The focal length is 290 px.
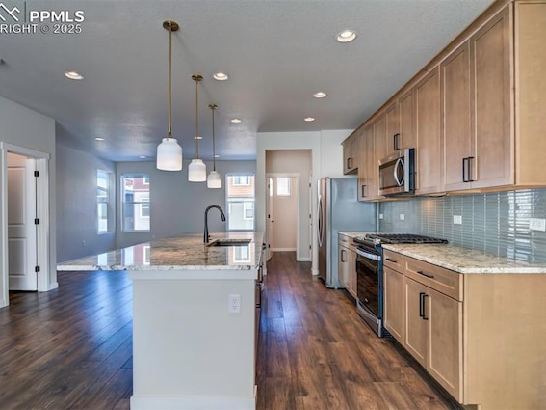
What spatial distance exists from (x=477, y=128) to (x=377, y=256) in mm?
1402

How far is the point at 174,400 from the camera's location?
1.80m

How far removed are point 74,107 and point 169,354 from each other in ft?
12.0

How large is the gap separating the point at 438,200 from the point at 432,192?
0.57 meters

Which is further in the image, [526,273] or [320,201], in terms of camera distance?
[320,201]

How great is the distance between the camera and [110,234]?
798cm

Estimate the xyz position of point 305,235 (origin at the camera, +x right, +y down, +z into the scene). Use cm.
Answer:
(80, 75, 702)

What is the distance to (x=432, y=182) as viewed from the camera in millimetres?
2466

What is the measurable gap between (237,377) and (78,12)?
8.64ft

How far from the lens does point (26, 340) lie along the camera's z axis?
109 inches

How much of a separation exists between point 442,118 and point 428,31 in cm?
65

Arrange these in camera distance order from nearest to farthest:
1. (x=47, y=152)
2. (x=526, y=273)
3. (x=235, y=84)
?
(x=526, y=273) → (x=235, y=84) → (x=47, y=152)

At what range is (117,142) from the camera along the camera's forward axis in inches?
228

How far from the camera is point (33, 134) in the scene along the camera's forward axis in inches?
161

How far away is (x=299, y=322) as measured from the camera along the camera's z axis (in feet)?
10.5

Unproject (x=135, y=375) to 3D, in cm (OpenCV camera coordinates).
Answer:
(-88, 109, 182)

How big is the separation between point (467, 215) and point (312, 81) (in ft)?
6.43

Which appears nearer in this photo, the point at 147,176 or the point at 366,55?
the point at 366,55

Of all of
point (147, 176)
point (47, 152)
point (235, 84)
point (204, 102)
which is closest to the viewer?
point (235, 84)

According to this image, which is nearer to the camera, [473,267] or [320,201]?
[473,267]

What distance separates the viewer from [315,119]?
14.4ft

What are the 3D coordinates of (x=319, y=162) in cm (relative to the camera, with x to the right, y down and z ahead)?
(83, -76, 517)

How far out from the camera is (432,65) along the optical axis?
2.44 meters
